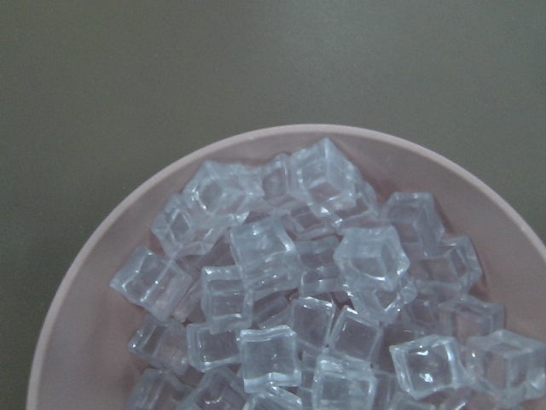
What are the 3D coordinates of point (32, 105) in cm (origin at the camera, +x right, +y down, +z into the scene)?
(-16.1, -6.8, 26.5)

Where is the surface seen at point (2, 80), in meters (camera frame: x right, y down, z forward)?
(-0.185, -0.086, 0.269)

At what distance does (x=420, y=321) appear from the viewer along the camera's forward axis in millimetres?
186

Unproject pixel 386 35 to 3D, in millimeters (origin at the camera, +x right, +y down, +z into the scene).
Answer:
(79, -119, 276)

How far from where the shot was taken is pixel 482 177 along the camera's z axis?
255mm

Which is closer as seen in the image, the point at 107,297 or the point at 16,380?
the point at 107,297

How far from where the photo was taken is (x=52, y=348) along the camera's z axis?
0.474 ft

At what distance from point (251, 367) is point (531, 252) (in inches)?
4.80

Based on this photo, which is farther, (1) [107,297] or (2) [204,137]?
(2) [204,137]

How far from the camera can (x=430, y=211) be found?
0.171 m

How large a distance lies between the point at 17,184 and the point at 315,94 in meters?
0.202

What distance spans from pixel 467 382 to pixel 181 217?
139 millimetres

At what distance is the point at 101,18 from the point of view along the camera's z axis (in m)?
0.279

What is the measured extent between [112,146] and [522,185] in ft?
0.874

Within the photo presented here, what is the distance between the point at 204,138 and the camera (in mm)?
260

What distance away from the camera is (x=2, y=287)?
24.0 cm

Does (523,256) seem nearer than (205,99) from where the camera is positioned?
Yes

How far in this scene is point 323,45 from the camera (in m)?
0.274

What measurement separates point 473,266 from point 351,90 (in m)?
0.145

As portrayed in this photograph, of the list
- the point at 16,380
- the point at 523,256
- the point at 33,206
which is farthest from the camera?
the point at 33,206

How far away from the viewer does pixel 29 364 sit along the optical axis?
0.758 ft

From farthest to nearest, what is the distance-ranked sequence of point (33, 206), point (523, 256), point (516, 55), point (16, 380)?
1. point (516, 55)
2. point (33, 206)
3. point (16, 380)
4. point (523, 256)

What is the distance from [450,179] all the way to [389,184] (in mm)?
27
